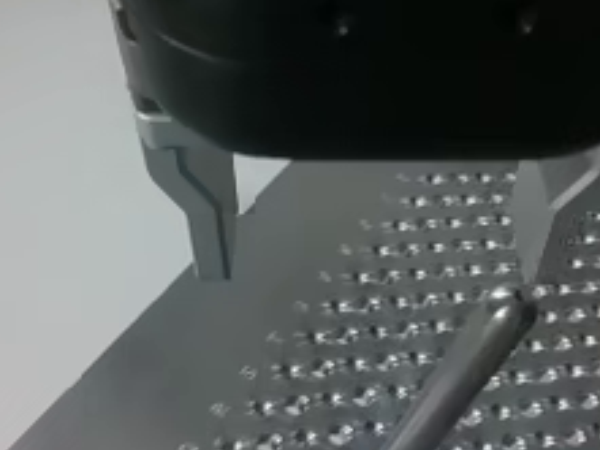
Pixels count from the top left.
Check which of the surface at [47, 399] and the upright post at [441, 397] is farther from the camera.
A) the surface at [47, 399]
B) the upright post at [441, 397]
A
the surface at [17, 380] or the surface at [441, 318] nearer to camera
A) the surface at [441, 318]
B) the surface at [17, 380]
B
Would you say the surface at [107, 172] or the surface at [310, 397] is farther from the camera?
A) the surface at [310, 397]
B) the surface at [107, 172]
B
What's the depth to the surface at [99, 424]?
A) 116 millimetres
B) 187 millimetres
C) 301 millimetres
C
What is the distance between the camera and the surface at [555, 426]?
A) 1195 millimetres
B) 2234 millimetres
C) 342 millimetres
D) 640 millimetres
C
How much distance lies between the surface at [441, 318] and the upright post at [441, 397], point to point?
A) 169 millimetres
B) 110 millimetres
A
